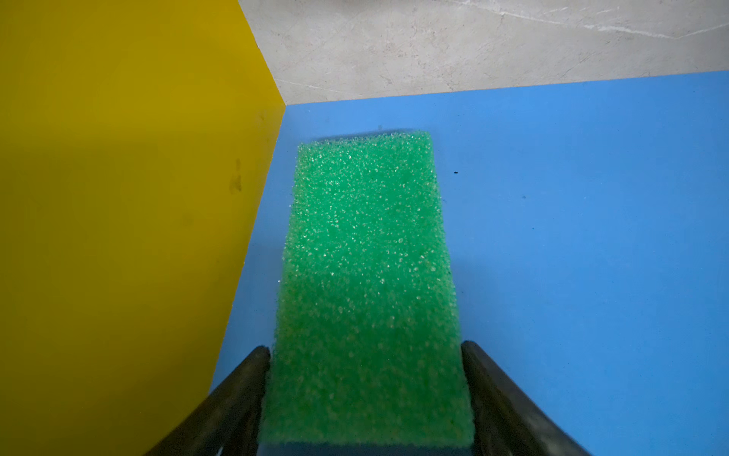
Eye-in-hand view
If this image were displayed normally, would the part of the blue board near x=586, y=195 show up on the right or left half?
right
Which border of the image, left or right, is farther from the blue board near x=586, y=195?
left
